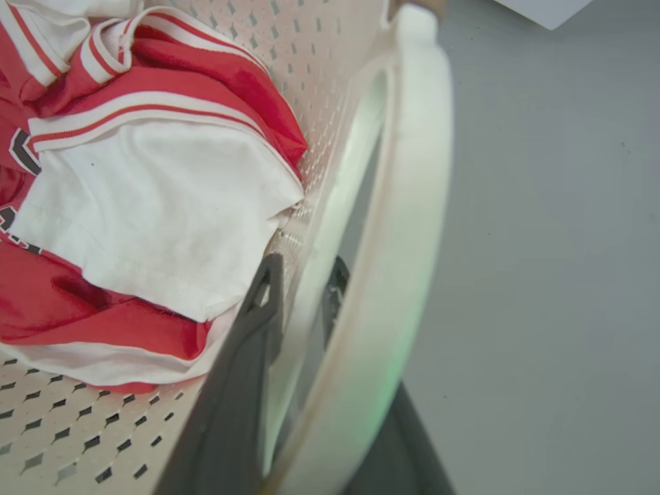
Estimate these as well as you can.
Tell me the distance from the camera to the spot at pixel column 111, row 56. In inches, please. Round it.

7 in.

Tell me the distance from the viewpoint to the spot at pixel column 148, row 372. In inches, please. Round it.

7 in.

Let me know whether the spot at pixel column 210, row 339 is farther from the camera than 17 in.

No.

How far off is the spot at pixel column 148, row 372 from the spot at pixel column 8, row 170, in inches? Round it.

6 in.

